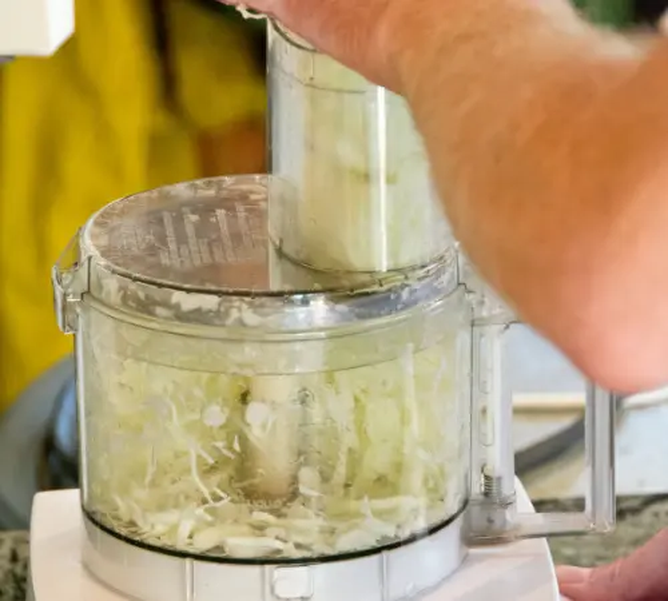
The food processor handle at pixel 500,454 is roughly 7.4 cm across.
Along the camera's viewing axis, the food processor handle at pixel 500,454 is 87.1 cm out.
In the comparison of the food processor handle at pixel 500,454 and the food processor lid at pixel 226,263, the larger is the food processor lid.
